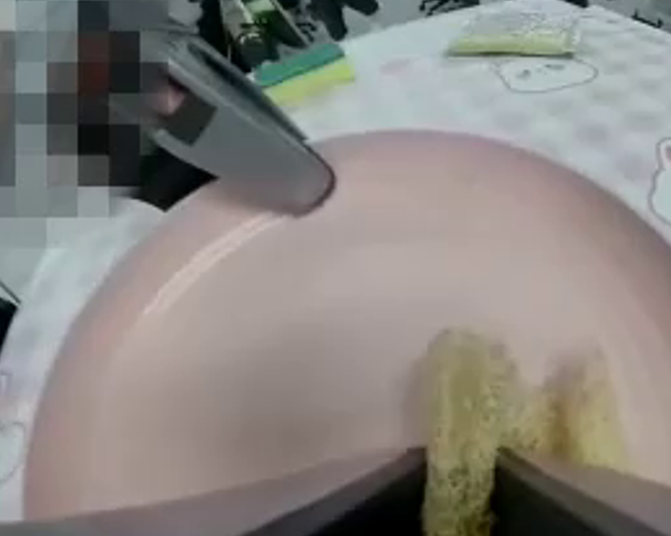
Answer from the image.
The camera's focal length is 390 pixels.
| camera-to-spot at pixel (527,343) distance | 131 millimetres |
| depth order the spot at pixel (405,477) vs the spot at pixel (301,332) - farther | the spot at pixel (301,332) |
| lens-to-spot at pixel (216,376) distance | 171 millimetres |
